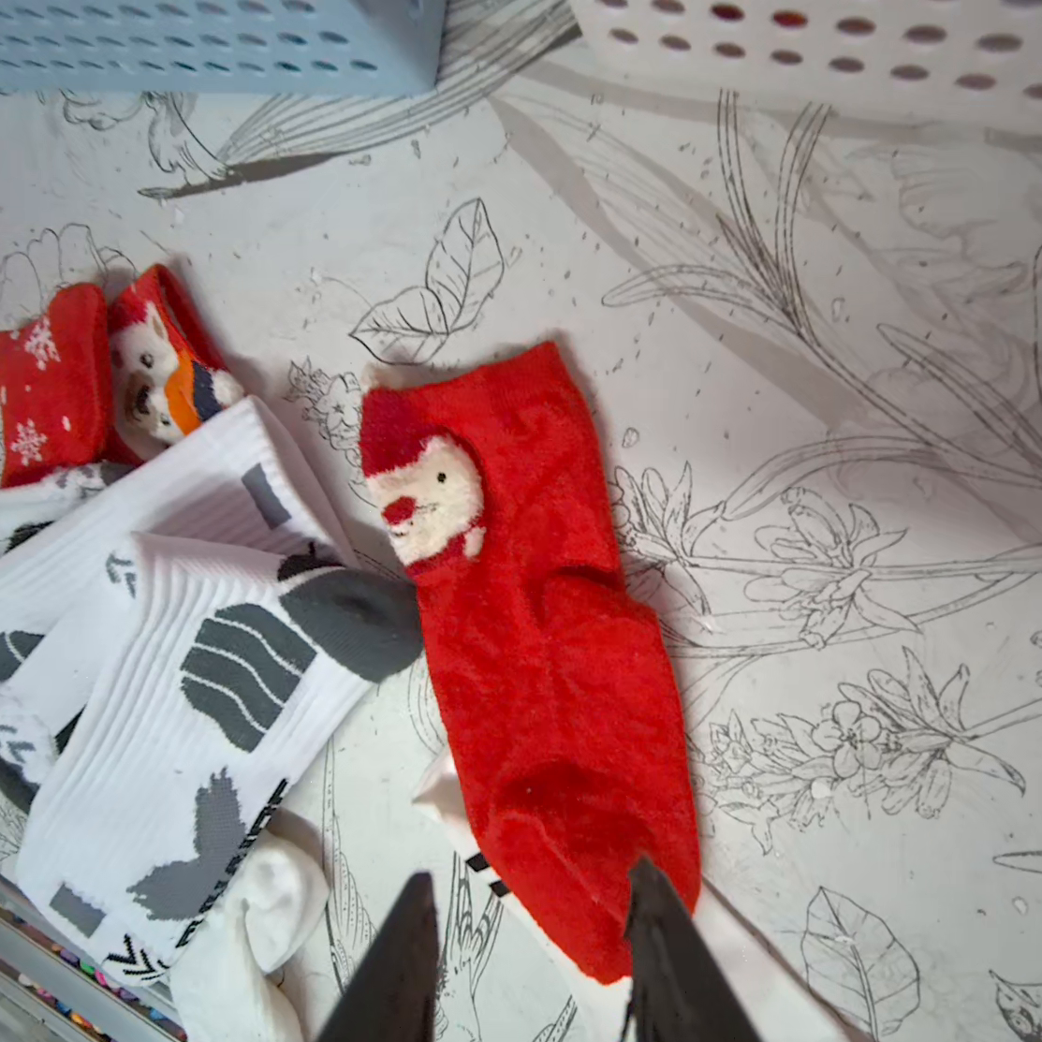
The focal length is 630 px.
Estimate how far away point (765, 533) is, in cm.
19.9
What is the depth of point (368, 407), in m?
0.218
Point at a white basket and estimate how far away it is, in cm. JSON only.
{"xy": [1026, 72], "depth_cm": 14.2}
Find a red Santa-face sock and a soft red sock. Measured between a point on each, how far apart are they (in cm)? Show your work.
Red Santa-face sock: pixel (551, 676), depth ~ 21.2 cm
Soft red sock: pixel (52, 376), depth ~ 25.6 cm
Offset across the image ~ 22.6 cm
Depth offset = 25.6 - 21.2 = 4.4 cm
Total distance = sqrt(offset across the image**2 + depth offset**2) = sqrt(22.6**2 + 4.4**2) = 23.0 cm
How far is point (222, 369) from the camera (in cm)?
25.7
